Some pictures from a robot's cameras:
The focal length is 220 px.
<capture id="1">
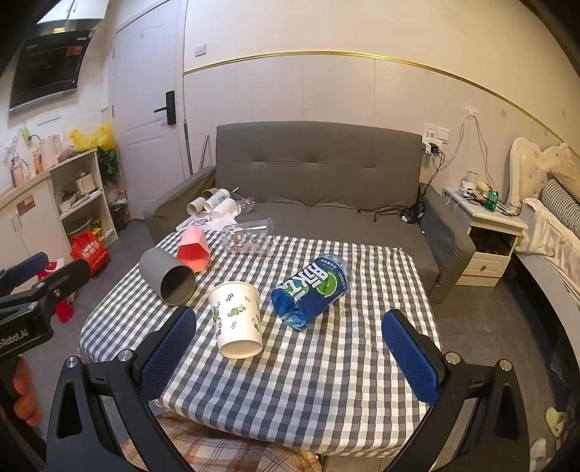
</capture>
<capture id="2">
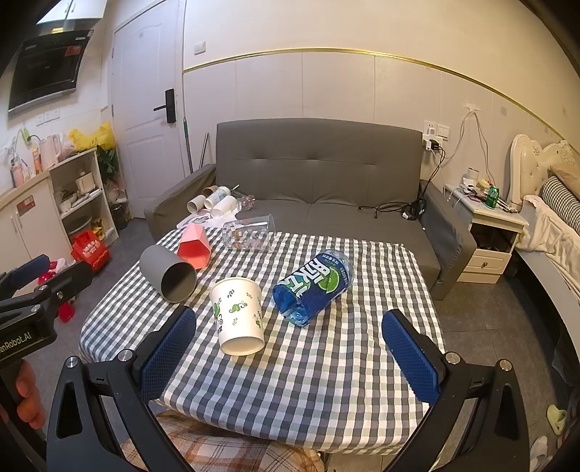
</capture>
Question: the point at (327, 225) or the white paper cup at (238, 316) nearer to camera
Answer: the white paper cup at (238, 316)

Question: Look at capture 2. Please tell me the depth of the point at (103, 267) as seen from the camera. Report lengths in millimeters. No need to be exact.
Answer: 1184 millimeters

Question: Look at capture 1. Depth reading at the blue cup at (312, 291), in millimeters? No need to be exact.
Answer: 273 millimeters

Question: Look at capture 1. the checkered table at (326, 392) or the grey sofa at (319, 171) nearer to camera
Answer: the checkered table

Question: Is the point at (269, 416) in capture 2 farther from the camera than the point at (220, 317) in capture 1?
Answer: no

